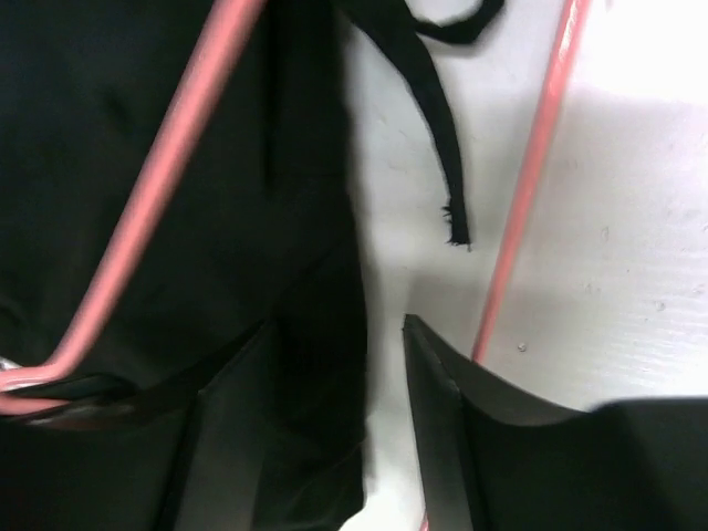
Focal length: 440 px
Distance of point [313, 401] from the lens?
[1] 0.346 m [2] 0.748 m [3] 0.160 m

3

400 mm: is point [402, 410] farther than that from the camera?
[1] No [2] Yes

1

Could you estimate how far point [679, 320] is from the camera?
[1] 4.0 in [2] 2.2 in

1

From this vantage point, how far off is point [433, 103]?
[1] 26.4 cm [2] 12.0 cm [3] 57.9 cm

2

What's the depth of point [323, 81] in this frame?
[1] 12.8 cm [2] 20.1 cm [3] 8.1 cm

1

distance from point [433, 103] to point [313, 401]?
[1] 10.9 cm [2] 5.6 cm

1

